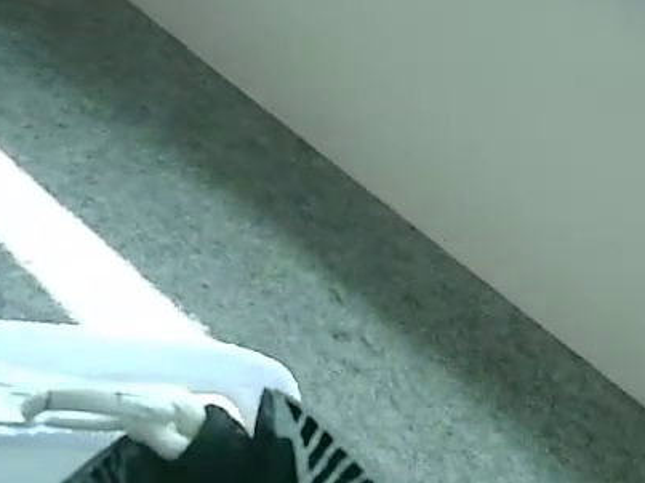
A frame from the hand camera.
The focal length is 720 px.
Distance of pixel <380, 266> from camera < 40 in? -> Yes.
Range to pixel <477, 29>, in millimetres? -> 448 mm.
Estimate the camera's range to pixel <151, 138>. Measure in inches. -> 19.7 in.
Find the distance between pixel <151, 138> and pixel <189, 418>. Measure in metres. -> 0.406 m.
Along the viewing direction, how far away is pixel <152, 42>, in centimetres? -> 57.1 cm.
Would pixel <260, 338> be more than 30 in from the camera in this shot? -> No.
